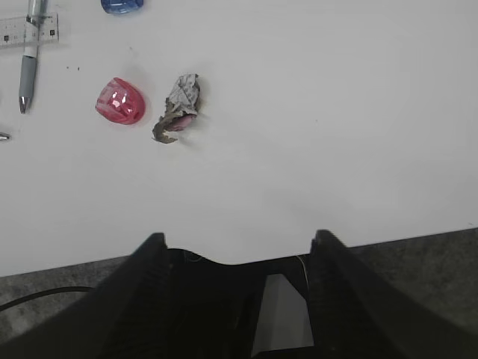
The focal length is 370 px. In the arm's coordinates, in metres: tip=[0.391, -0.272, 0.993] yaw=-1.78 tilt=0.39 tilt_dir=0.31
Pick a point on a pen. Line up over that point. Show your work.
Pen: pixel (28, 61)
Where the gripper would land: (279, 173)
Offset right in the image ~ -0.244 m
Offset up in the image ~ 0.104 m
Image right, in the arm's axes = (cos(yaw), sin(yaw)) = (cos(-1.78), sin(-1.78)) = (-0.208, -0.978)
Image up, in the arm's axes = (-sin(yaw), cos(yaw)) = (0.978, -0.208)
Move = offset right * image right + offset up * image up = -0.244 * (-0.208, -0.978) + 0.104 * (0.978, -0.208) = (0.152, 0.217) m
Target = tip + move = (0.391, -0.272) + (0.152, 0.217) = (0.543, -0.055) m
Length of the move = sqrt(0.152**2 + 0.217**2) = 0.265 m
Lined up to begin with (within 0.02 m)? 0.265 >= 0.02, so no
